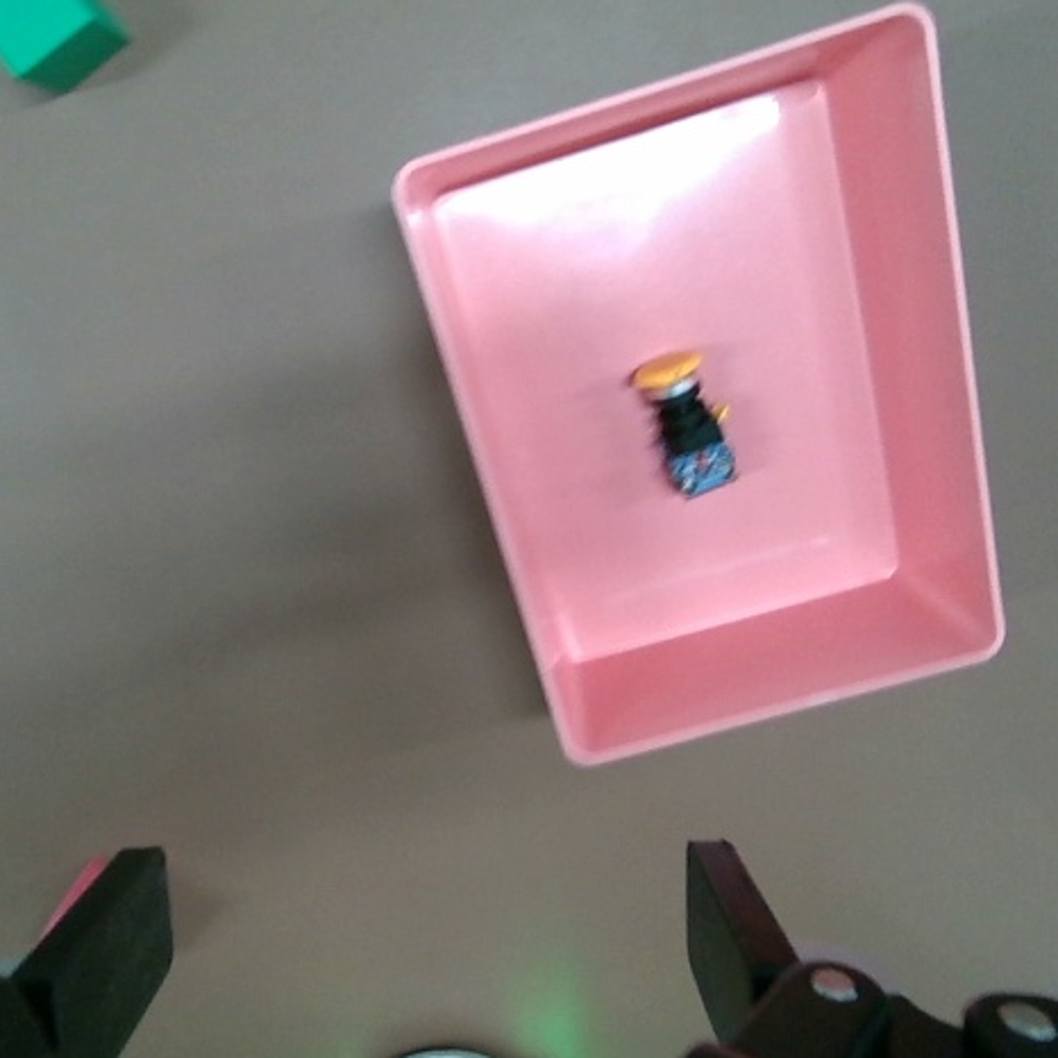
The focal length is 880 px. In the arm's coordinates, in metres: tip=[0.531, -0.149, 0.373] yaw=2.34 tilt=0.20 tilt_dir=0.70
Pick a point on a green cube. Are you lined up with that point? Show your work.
Green cube: at (51, 35)
Spot straight below the gripper: (470, 439)
Offset right in the image ~ -0.194 m
Offset up in the image ~ 0.207 m
Image right, in the arm's axes = (cos(yaw), sin(yaw)) = (cos(2.34), sin(2.34)) = (-0.696, 0.718)
Image up, in the arm's axes = (-sin(yaw), cos(yaw)) = (-0.718, -0.696)
Move = offset right * image right + offset up * image up = -0.194 * (-0.696, 0.718) + 0.207 * (-0.718, -0.696) = (-0.014, -0.283) m
New position = tip + move = (0.531, -0.149) + (-0.014, -0.283) = (0.517, -0.432) m
Distance to move = sqrt((-0.014)**2 + (-0.283)**2) = 0.283 m
Lined up (within 0.02 m)? 0.283 >= 0.02, so no
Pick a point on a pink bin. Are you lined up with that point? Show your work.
Pink bin: at (750, 210)
Spot straight below the gripper: (470, 439)
Offset right in the image ~ 0.157 m
Offset up in the image ~ 0.128 m
Image right, in the arm's axes = (cos(yaw), sin(yaw)) = (cos(2.34), sin(2.34)) = (-0.696, 0.718)
Image up, in the arm's axes = (-sin(yaw), cos(yaw)) = (-0.718, -0.696)
Move = offset right * image right + offset up * image up = 0.157 * (-0.696, 0.718) + 0.128 * (-0.718, -0.696) = (-0.201, 0.024) m
New position = tip + move = (0.531, -0.149) + (-0.201, 0.024) = (0.330, -0.125) m
Distance to move = sqrt((-0.201)**2 + 0.024**2) = 0.202 m
Lined up (within 0.02 m)? 0.202 >= 0.02, so no
